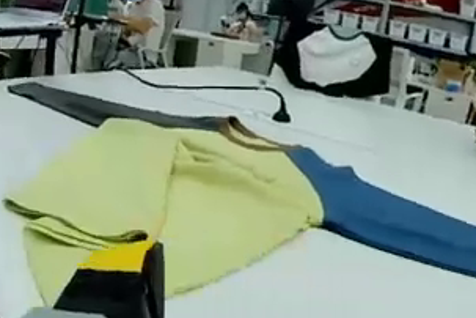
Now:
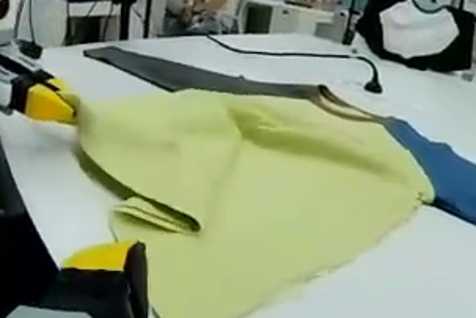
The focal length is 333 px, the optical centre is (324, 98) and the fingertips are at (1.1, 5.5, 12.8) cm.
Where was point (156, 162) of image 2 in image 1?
[79, 193]
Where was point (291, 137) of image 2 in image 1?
[199, 167]
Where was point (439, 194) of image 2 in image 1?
[328, 216]
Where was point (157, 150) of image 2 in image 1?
[81, 182]
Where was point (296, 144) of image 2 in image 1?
[202, 173]
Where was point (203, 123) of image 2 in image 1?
[123, 156]
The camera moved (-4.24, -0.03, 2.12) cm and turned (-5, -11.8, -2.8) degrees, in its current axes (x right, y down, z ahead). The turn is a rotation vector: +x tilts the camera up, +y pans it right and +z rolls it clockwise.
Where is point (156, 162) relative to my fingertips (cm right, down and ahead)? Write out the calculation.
Same point in image 1: (79, 193)
Lens distortion: too large to triangulate
Estimated depth ≈ 24.0 cm
Right of the camera ≈ -13.5 cm
Down from the camera ≈ 5.2 cm
Offset = (right, down, depth) − fingertips = (-13.5, 5.2, 24.0) − (1.1, 5.5, 12.8) = (-14.6, -0.3, 11.2) cm
Would closing now pinch that exact spot? no
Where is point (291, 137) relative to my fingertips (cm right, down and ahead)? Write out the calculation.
Same point in image 1: (199, 167)
Lens distortion: too large to triangulate
Estimated depth ≈ 34.5 cm
Right of the camera = (x − centre x) × depth / focal length = (291 − 324) × 34.5 / 333 = -3.4 cm
Down from the camera = (y − centre y) × depth / focal length = (137 − 98) × 34.5 / 333 = 4.0 cm
Offset = (right, down, depth) − fingertips = (-3.4, 4.0, 34.5) − (1.1, 5.5, 12.8) = (-4.5, -1.5, 21.7) cm
Would closing now pinch that exact spot? no
